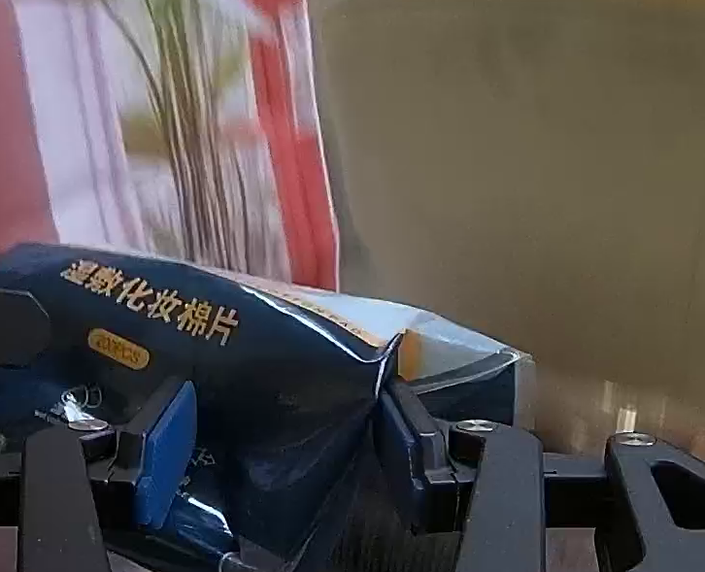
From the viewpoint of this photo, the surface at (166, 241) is 0.73 m away.
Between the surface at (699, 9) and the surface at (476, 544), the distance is 0.24 m.
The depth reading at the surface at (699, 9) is 0.23 m.
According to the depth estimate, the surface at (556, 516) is 0.09 m from the camera.
